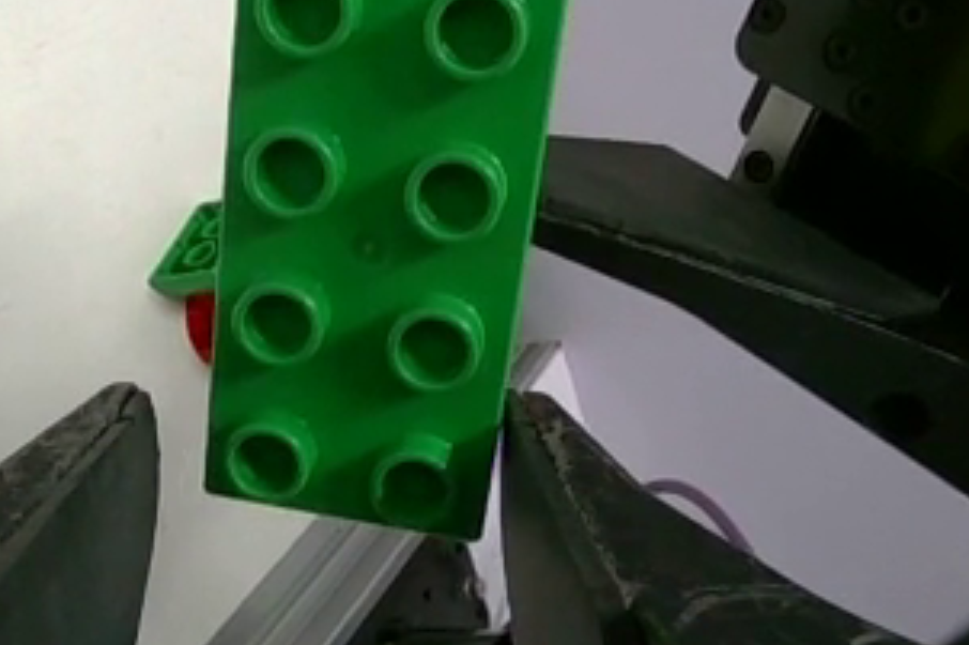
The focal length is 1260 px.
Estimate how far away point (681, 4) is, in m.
0.677
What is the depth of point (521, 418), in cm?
13.0
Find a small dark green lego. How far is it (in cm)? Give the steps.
Pixel: (399, 46)
Edge pixels: (225, 203), (527, 244)
Apparent size = sqrt((527 - 225)^2 + (244 - 203)^2) = 305 px
Actual size: about 3.1 cm
Distance = focal length * actual size / apparent size = 1260 * 3.1 / 305 = 12.8 cm
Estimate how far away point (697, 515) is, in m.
0.811
